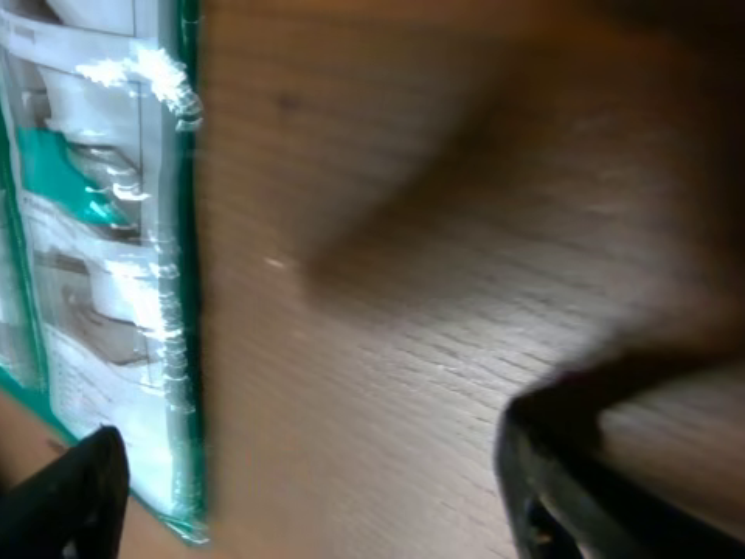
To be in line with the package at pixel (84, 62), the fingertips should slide 0.053 m left.
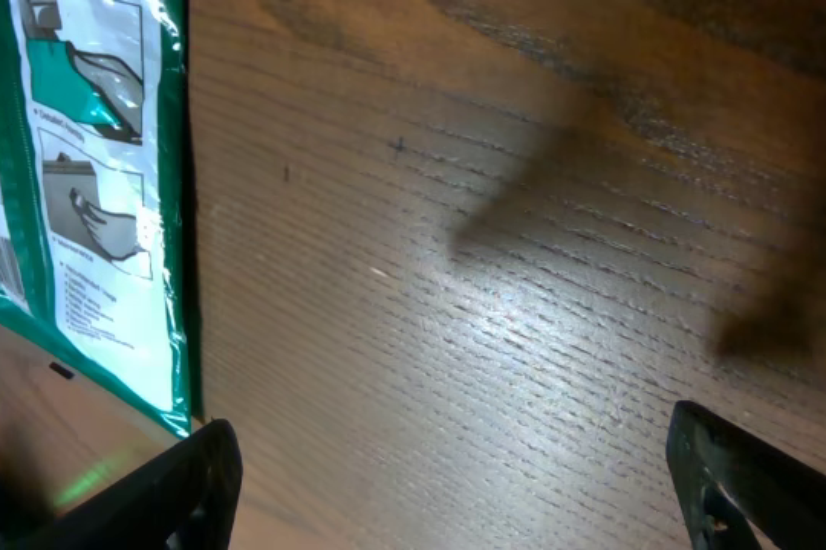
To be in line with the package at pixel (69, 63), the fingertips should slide 0.107 m left.
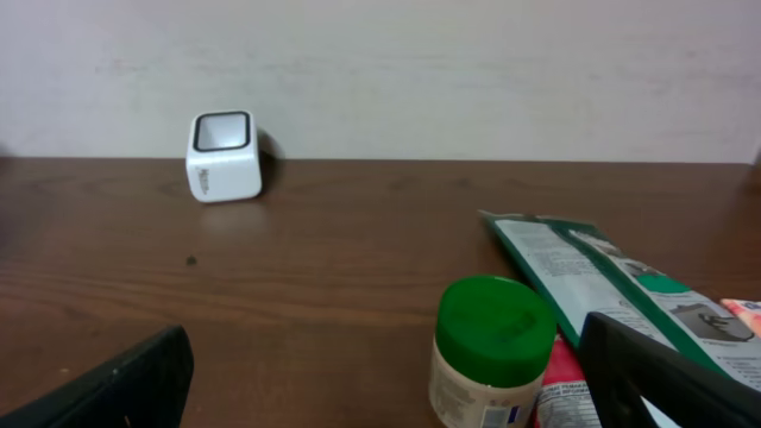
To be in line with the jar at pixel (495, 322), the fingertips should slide 0.064 m right.
